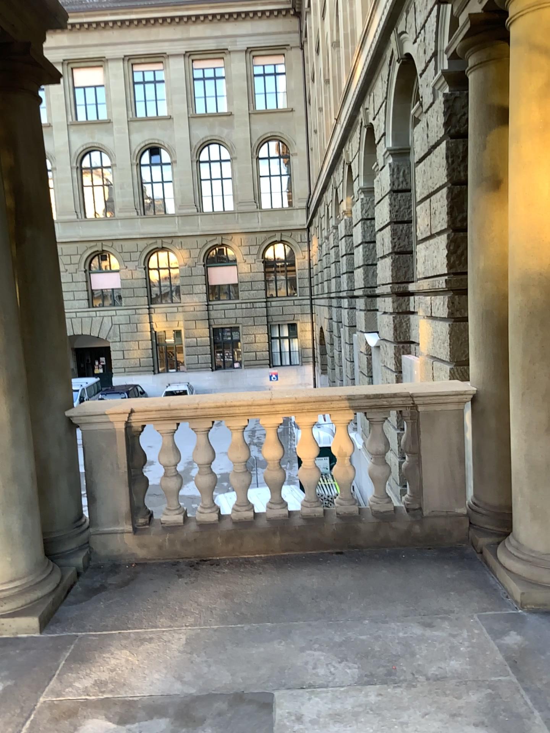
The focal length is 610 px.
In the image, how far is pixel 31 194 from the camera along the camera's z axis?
3.72 metres

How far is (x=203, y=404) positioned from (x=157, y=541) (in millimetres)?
912

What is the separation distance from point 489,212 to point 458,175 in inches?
19.1

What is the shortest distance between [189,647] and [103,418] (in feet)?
4.78

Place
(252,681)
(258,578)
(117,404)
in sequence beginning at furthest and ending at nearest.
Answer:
(117,404)
(258,578)
(252,681)

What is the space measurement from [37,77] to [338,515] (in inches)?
128

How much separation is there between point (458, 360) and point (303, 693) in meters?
2.17

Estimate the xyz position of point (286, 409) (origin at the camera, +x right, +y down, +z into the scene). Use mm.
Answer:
(78, 313, 3736)

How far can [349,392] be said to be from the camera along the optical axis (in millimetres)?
3830

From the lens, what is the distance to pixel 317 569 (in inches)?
141

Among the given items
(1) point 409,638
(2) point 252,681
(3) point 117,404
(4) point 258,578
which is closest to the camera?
(2) point 252,681

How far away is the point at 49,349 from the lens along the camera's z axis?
3.73 m

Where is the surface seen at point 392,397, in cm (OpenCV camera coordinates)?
(74, 25, 381)

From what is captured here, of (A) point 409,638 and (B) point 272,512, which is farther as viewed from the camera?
(B) point 272,512

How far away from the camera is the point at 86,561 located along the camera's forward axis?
12.4 feet

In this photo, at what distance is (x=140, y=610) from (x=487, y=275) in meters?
2.70

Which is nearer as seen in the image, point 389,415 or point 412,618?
point 412,618

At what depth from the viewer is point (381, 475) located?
3934mm

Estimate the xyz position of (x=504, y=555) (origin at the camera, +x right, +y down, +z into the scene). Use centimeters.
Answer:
(122, 105, 323)

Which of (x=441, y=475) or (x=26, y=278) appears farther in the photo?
(x=441, y=475)

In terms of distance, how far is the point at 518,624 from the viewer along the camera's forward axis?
9.35 ft

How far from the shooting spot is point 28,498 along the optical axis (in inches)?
127

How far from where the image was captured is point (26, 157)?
12.0 ft
